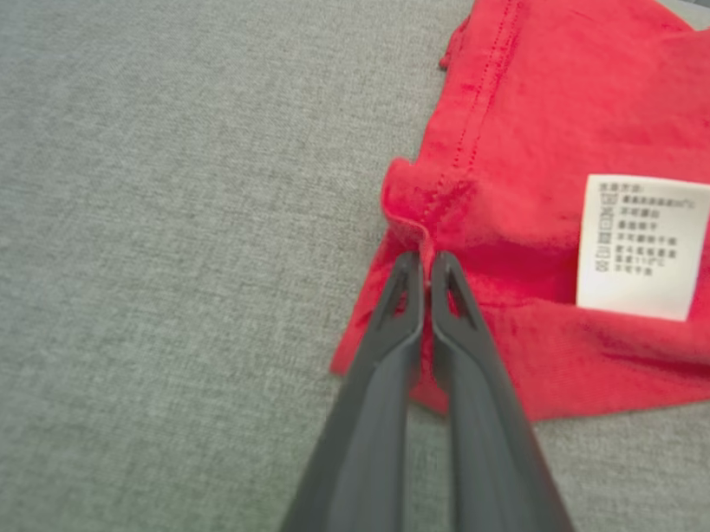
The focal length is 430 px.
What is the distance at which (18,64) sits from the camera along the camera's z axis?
0.512 ft

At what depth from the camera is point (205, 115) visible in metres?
0.14

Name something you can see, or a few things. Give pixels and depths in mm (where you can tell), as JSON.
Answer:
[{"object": "bunched red hem", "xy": [418, 205]}, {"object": "label", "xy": [646, 247], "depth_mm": 90}]

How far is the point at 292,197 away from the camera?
0.12 metres

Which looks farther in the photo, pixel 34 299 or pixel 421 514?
pixel 34 299

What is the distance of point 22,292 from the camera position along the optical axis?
0.11 metres

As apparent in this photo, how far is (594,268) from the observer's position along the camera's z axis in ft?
0.31

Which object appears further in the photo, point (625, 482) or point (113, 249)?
point (113, 249)

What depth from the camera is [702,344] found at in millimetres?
93

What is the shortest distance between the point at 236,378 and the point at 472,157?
0.09 metres

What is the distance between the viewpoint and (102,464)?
0.299 feet

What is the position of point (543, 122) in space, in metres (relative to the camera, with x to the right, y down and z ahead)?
(0.066, -0.050, 0.137)

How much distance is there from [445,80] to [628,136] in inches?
2.80

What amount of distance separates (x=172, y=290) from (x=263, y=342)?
27 millimetres

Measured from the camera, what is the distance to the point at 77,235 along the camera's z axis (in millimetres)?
117

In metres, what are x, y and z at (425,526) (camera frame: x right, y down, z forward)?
(0.014, 0.052, 0.086)

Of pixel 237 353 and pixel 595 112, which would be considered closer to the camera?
pixel 237 353

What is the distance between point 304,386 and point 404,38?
149mm
